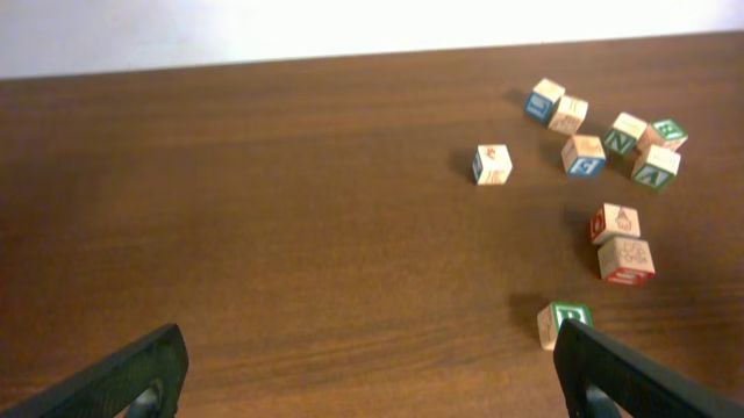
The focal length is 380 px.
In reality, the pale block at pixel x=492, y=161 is 4.0 centimeters wide.
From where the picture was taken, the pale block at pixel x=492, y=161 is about 38.6 centimeters away.
